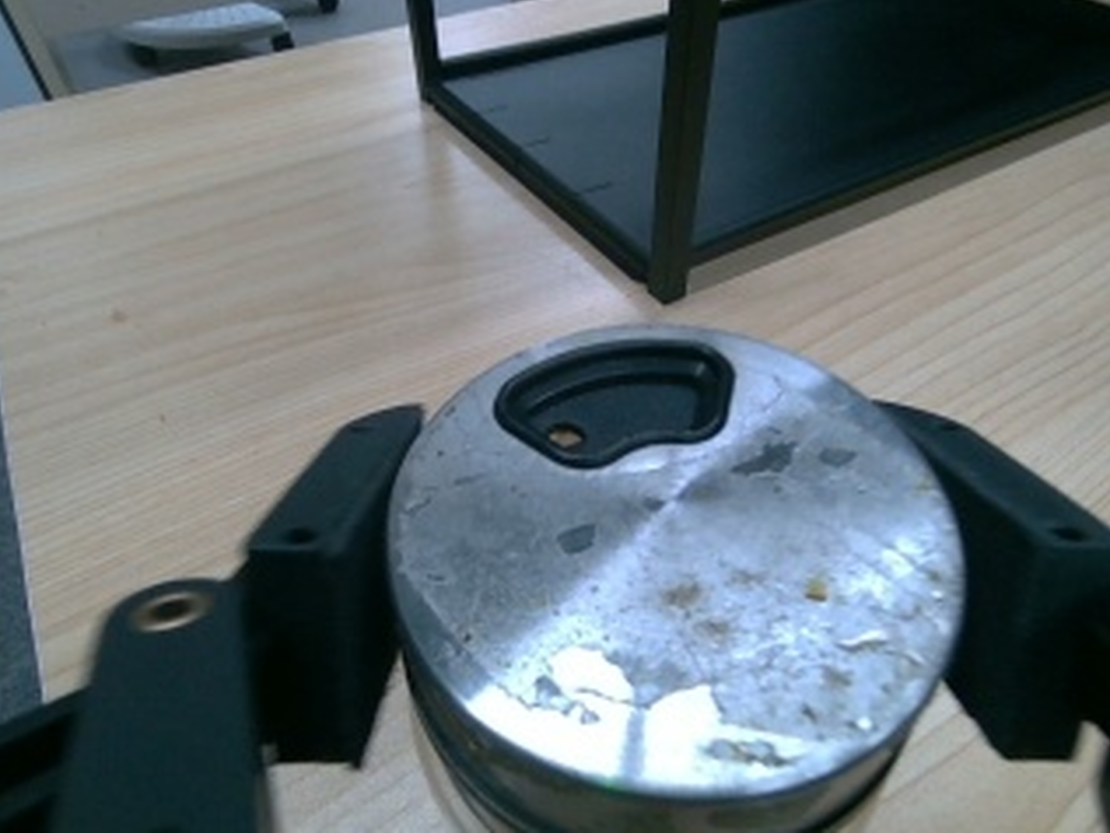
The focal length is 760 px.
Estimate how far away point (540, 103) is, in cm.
43.3
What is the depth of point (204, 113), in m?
0.45
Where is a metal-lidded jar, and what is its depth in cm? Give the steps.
Pixel: (674, 540)
Edges: (394, 582), (961, 574)
Size in the image = √((961 - 394)² + (582 - 574)²) = 567 px
Real size ≈ 5.4 cm
Depth = focal length × real size / size in the image = 760 × 5.4 / 567 = 7.2 cm
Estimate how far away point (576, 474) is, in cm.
8.2
